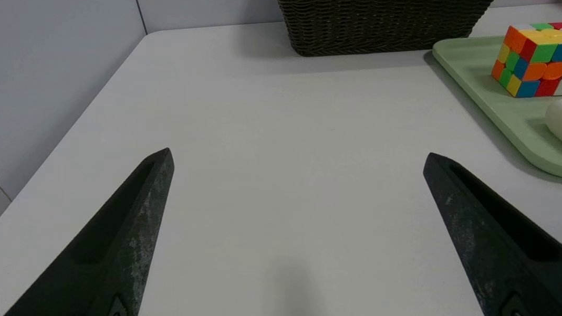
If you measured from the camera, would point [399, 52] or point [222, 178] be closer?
Point [222, 178] sits closer.
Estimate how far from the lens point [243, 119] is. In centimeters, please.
The camera is 35.5cm from point [243, 119].
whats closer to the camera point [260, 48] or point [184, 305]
That would be point [184, 305].
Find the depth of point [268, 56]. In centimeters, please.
About 48.1cm from the camera.
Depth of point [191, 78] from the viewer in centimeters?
44.2cm, roughly.
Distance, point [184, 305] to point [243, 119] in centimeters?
Around 20.4cm.
